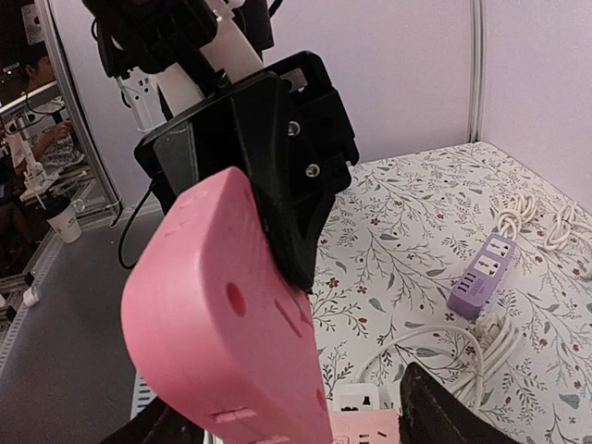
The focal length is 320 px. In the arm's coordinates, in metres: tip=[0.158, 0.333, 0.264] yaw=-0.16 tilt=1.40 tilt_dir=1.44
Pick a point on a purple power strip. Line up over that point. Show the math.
Purple power strip: pixel (479, 281)
Spot straight below the gripper: (301, 382)
Offset right in the image ≈ 0.216 m
Offset up in the image ≈ 0.213 m
Image right, in the arm's axes = (cos(yaw), sin(yaw)) = (cos(-0.16), sin(-0.16)) = (0.987, -0.159)
Image up, in the arm's axes = (-sin(yaw), cos(yaw)) = (0.159, 0.987)
Move = offset right · image right + offset up · image up = 0.216 · (0.987, -0.159) + 0.213 · (0.159, 0.987) = (0.247, 0.176) m
Goal = tip + move = (0.158, 0.333) + (0.247, 0.176) = (0.405, 0.509) m
Length of the move = √(0.247² + 0.176²) = 0.303 m
Lined up before moving (within 0.02 m)? 0.303 ≥ 0.02, so no
